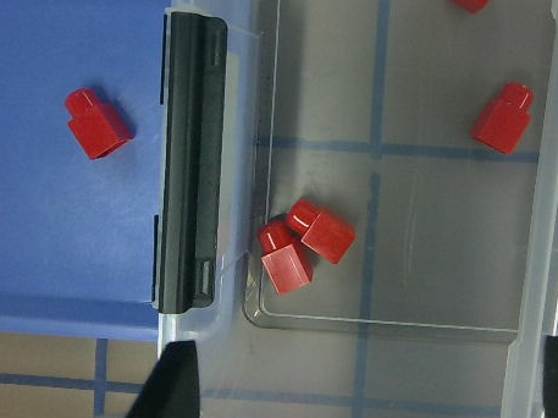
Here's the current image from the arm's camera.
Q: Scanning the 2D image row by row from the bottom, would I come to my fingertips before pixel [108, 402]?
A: No.
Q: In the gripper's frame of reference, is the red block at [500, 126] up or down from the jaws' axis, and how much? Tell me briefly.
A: Target offset 0.040 m up.
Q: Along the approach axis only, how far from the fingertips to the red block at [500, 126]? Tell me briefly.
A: 0.296 m or so.
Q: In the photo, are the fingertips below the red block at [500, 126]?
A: Yes.
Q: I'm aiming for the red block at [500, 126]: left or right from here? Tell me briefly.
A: Right, judging by the image.
